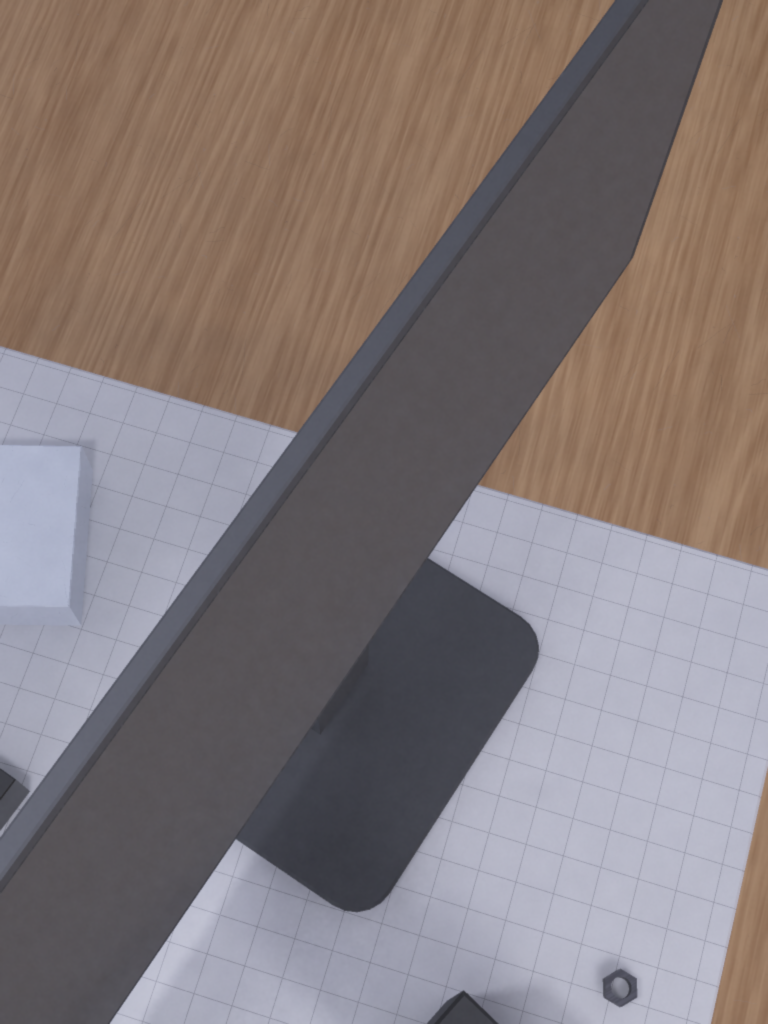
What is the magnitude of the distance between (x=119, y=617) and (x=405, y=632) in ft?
0.62

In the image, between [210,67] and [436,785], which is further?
[210,67]

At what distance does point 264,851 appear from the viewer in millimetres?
964

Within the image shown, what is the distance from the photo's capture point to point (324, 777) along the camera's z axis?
980 mm

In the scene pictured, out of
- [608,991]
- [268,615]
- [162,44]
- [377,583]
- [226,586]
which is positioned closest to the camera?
[226,586]

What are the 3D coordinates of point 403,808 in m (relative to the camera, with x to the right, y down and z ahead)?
(0.012, 0.185, 0.975)

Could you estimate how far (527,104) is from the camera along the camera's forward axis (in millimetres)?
1900

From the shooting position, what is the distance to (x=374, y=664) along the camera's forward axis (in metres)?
1.00

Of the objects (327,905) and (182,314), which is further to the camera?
(182,314)

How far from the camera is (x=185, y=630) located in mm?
495

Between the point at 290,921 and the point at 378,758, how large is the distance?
11.3 centimetres

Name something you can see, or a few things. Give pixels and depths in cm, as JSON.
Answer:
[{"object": "nut", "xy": [631, 985], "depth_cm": 94.2}]

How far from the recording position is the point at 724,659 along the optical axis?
3.349ft

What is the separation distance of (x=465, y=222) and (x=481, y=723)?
0.51 metres

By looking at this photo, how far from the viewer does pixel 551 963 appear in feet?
3.13

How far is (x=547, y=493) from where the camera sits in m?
1.73

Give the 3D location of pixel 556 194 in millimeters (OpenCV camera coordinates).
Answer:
(70, -129, 634)

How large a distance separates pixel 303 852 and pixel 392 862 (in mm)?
55
